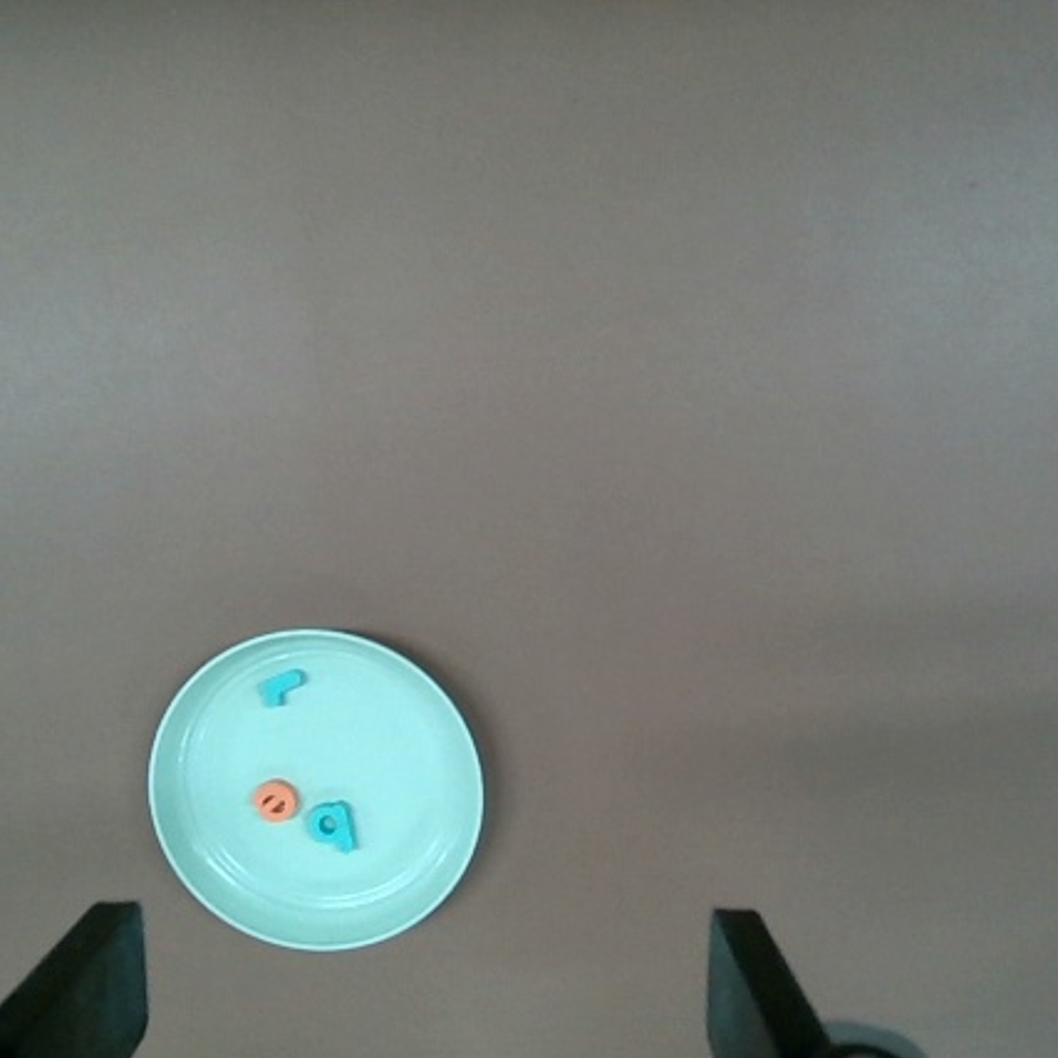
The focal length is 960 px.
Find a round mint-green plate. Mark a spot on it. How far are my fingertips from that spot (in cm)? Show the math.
Where the fingertips would meet: at (436, 930), depth ≈ 16.4 cm
Round mint-green plate: at (370, 737), depth ≈ 57.8 cm
Ahead = object depth − fingertip depth = 57.8 − 16.4 = 41.4 cm
Right of the fingertips ≈ -6.7 cm
Down from the fingertips ≈ 3.4 cm
Total distance = √(ahead² + right² + down²) = √(41.4² + (-6.7)² + 3.4²) = 42.1 cm
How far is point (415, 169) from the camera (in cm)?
53.4
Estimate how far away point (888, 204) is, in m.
0.532
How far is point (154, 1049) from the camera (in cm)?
62.0
